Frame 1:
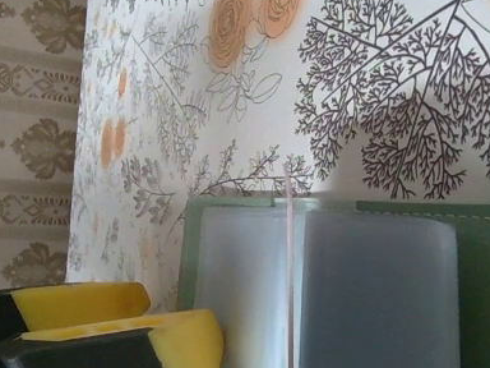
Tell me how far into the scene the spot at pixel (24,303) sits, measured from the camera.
It's roughly 23.4 centimeters from the lens.
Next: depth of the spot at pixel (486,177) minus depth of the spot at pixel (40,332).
That's about -5.3 centimeters.
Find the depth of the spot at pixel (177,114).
It's 25.5 centimeters away.
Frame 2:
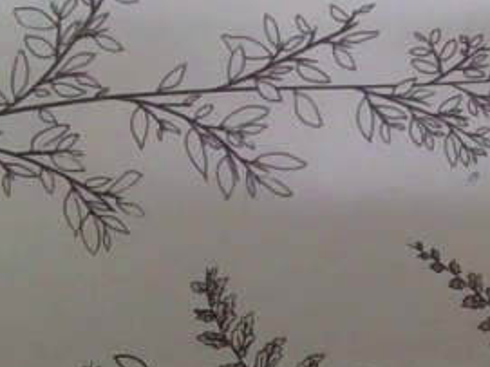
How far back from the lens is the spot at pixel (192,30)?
The spot at pixel (192,30) sits about 9.1 centimeters away.
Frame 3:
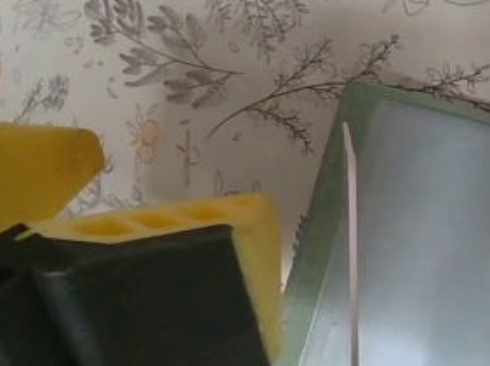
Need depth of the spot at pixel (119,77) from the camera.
The depth is 30.3 centimeters.
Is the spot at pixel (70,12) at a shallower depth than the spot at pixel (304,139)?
no
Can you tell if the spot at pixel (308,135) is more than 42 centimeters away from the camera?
no
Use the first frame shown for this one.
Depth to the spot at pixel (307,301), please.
Around 9.8 centimeters.
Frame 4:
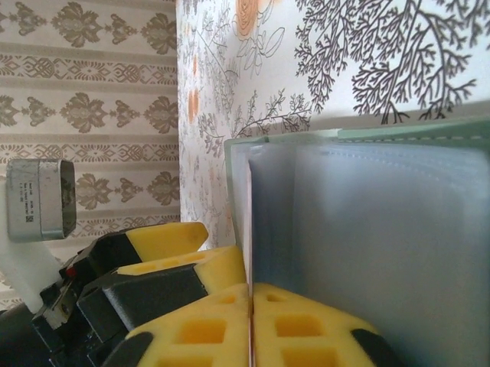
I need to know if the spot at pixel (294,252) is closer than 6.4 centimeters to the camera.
no
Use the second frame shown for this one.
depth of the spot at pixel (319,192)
I'd say 9.3 centimeters.
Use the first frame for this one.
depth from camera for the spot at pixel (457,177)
The depth is 10.0 centimeters.
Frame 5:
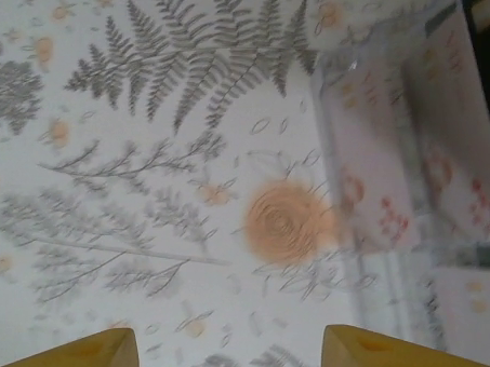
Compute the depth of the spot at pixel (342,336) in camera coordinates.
Maybe 8.3 centimeters.
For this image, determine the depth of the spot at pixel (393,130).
18.3 centimeters from the camera.
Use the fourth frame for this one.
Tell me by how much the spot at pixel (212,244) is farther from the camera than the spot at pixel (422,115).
Depth difference is 20.9 centimeters.
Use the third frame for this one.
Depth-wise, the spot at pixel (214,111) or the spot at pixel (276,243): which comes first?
The spot at pixel (276,243) is closer to the camera.
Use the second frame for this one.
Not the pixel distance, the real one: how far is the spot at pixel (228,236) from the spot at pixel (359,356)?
Close to 2.4 centimeters.
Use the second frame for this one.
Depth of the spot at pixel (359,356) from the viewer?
It's about 9.5 centimeters away.
